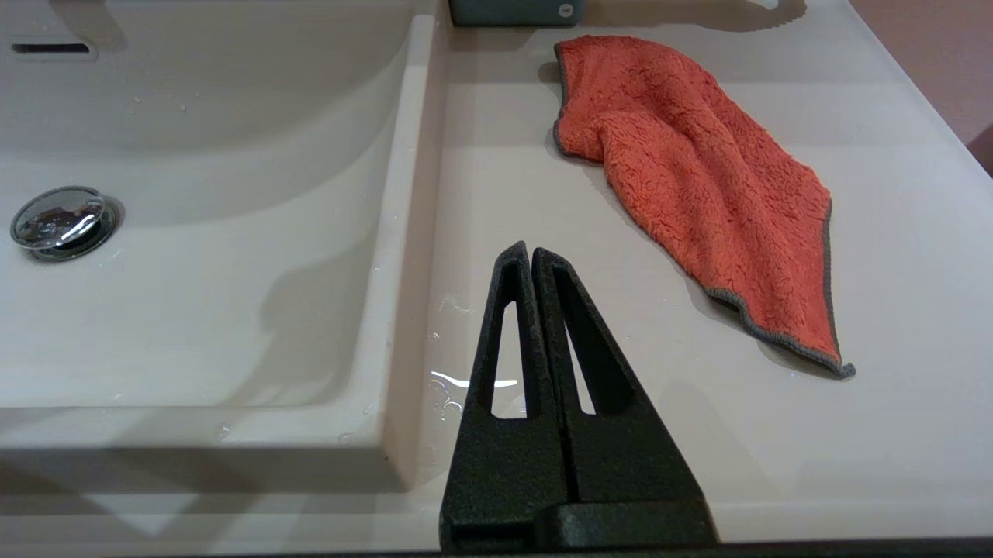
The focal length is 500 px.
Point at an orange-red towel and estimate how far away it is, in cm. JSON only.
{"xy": [697, 187], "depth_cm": 30.1}
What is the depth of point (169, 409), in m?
0.191
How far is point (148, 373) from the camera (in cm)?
30.5
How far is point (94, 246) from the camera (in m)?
0.375
